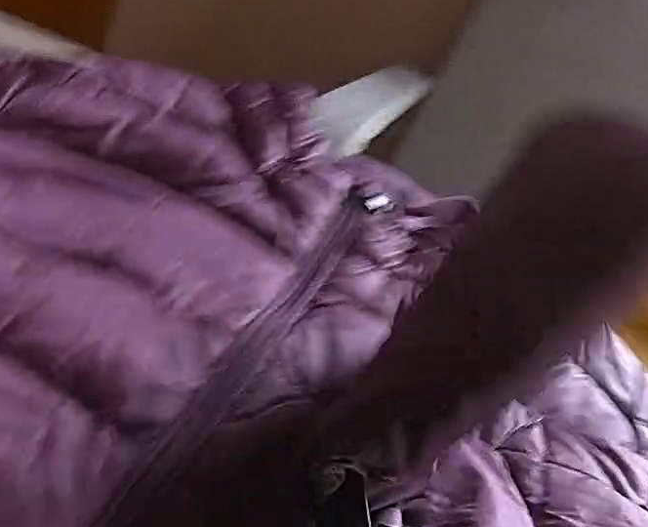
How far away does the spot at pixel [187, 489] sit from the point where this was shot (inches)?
Approximately 5.5 inches

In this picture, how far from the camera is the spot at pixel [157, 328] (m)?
Approximately 0.175 metres

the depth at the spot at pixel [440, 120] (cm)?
Approximately 91.8 centimetres

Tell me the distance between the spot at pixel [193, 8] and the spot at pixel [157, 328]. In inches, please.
Approximately 53.8 inches

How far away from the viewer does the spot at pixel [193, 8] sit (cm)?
Approximately 134.8 centimetres

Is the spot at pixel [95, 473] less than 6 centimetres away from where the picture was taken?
No

